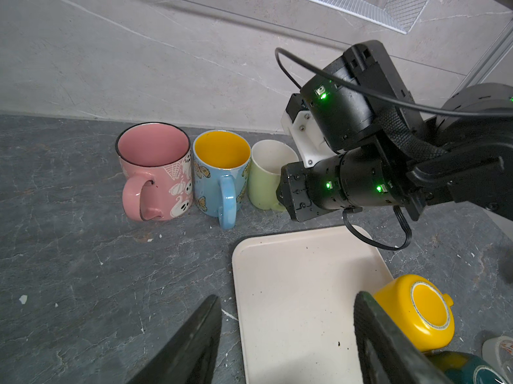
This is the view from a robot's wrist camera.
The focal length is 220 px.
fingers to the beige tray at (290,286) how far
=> 10.3 inches.
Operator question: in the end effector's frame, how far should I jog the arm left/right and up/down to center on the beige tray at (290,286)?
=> 0.2 inches to the right, 7.7 inches down.
